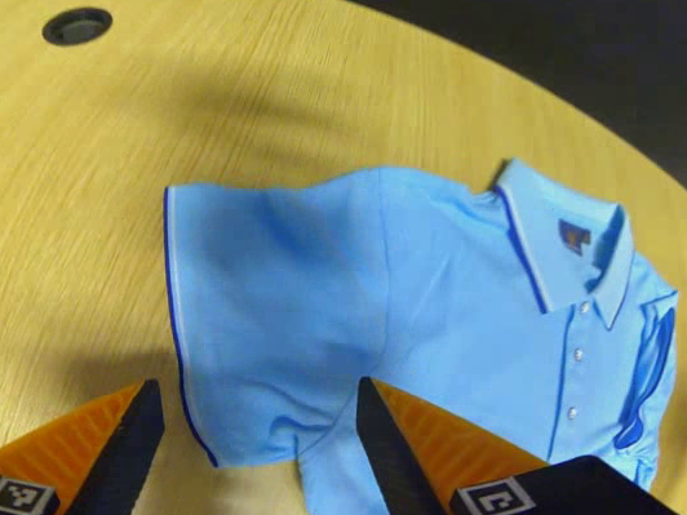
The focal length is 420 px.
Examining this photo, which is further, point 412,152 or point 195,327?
point 412,152

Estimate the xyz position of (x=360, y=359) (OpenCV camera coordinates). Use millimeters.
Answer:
(11, 61, 212)

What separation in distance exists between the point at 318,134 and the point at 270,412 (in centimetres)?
19.2

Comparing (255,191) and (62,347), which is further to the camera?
(255,191)

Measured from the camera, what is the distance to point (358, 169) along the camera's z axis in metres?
0.259

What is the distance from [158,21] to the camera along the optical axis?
25.1cm

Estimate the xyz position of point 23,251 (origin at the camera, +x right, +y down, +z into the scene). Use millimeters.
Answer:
(-166, -1, 170)

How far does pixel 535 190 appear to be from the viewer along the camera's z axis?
0.973ft

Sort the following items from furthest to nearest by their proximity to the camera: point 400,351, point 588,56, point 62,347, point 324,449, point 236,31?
point 588,56, point 236,31, point 400,351, point 324,449, point 62,347

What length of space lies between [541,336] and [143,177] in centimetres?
28.0

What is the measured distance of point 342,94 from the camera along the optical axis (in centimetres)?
28.0

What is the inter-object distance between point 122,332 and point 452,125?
0.285 metres

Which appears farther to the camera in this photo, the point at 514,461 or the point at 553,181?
the point at 553,181

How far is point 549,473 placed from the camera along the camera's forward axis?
8.1 cm

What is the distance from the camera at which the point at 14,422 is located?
141 millimetres

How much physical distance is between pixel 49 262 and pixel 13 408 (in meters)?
0.091

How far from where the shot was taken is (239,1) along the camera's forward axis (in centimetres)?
28.6

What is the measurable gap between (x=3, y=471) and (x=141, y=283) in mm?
136

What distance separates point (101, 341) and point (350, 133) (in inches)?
8.33

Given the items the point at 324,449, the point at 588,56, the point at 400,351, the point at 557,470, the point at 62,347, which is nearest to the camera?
the point at 557,470

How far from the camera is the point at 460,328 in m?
0.234

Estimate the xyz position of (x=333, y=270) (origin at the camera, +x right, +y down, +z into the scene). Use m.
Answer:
(-0.005, 0.008, 0.225)

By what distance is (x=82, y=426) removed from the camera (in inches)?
3.96
